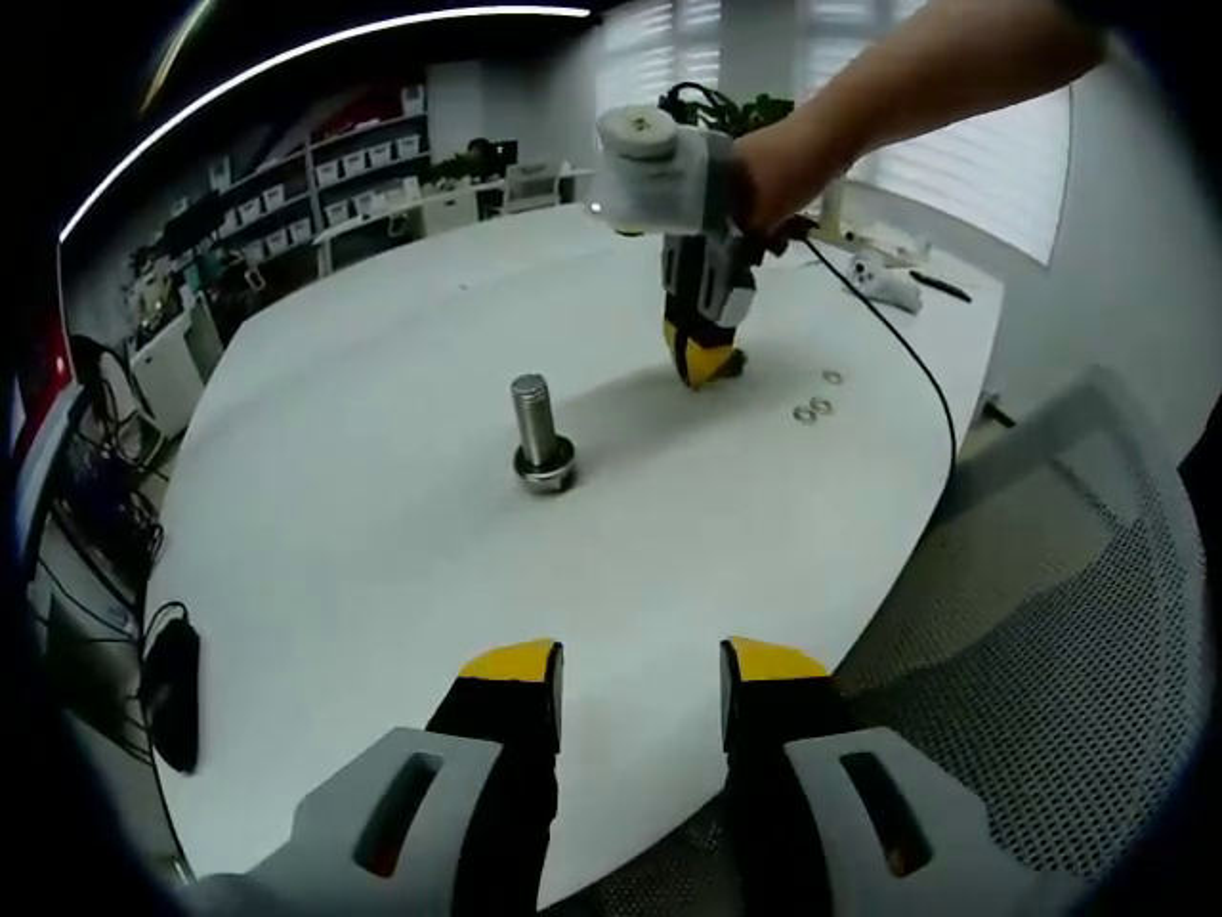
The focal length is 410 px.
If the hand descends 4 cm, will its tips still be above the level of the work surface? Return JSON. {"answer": true}
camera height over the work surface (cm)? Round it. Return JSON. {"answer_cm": 18}
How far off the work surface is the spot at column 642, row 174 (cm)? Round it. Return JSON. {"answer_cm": 17}
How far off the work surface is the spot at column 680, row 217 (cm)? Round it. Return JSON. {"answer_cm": 14}
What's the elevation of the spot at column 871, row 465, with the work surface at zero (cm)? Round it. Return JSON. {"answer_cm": 0}
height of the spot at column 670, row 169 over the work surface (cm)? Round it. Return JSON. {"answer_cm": 17}
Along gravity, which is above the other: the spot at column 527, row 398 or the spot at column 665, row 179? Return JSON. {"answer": "spot at column 665, row 179"}
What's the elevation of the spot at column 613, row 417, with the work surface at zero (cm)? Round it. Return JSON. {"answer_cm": 0}
